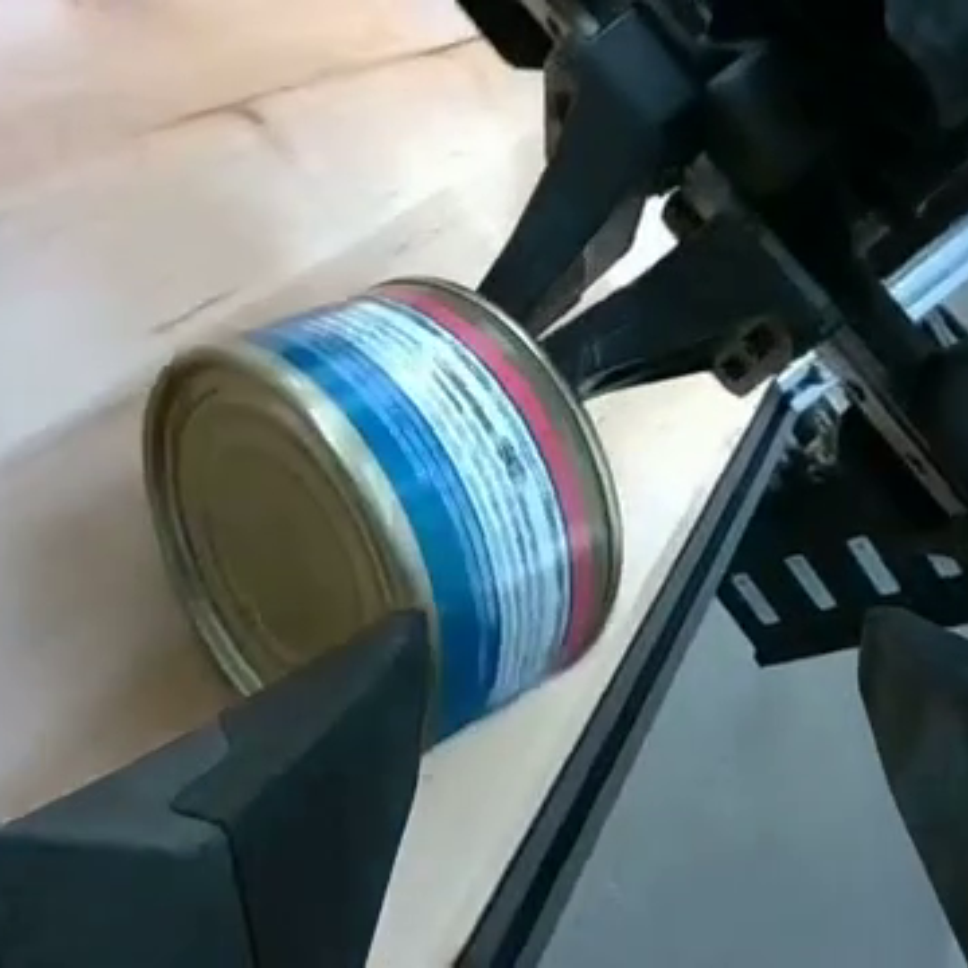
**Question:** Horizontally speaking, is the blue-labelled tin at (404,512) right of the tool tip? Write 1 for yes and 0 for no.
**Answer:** 0

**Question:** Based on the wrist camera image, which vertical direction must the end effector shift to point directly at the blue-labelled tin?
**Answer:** up

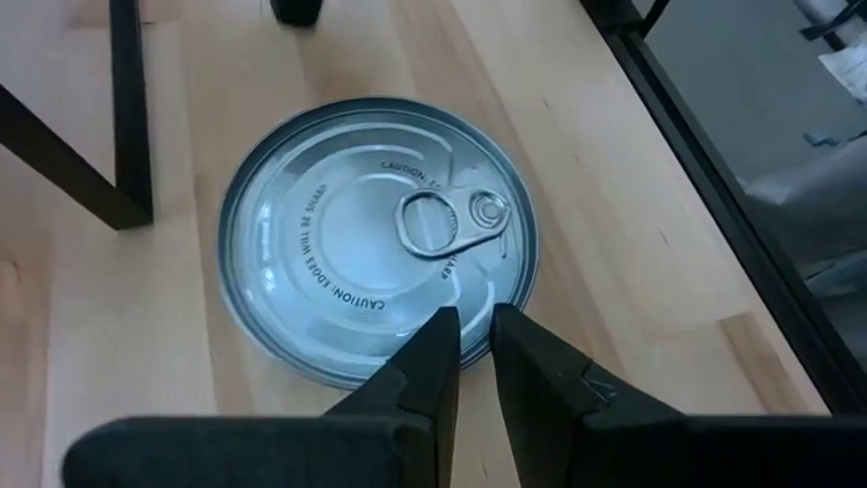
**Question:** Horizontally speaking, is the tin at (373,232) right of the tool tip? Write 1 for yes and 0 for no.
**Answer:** 0

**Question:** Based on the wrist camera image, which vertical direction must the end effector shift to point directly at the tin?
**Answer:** up

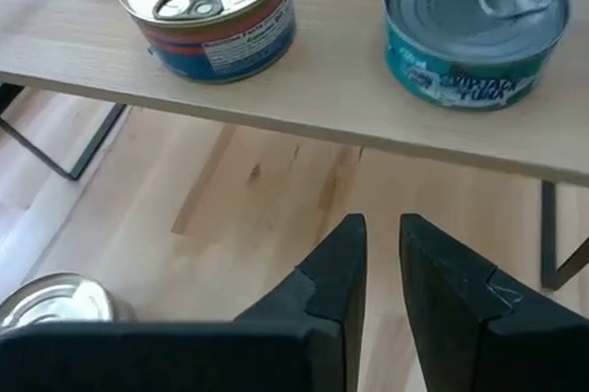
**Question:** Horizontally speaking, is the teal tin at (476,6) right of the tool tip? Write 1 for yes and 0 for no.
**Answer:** 1

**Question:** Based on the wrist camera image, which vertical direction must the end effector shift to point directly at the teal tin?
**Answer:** up

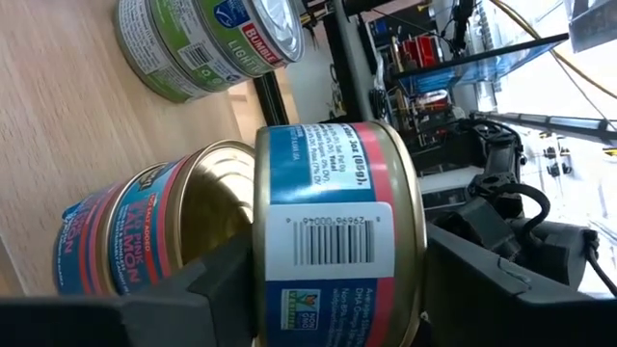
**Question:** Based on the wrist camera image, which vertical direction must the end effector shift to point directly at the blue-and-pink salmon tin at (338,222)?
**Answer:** up

